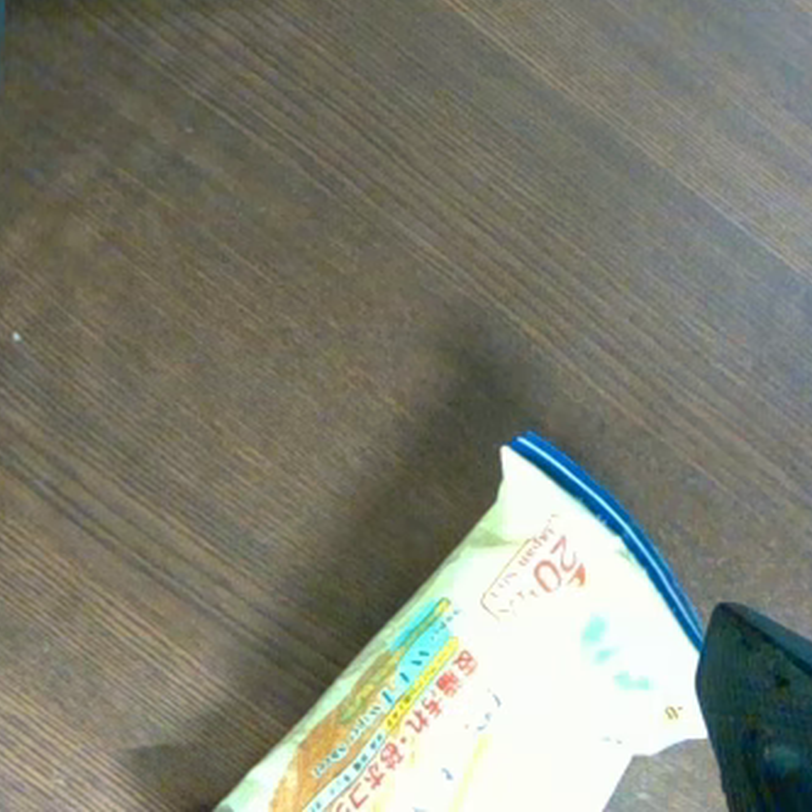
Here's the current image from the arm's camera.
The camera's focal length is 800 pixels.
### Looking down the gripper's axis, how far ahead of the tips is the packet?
Close to 12.0 cm.

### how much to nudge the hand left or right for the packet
Estimate: 6.6 cm to the right.

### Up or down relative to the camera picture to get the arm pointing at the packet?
Should be down.

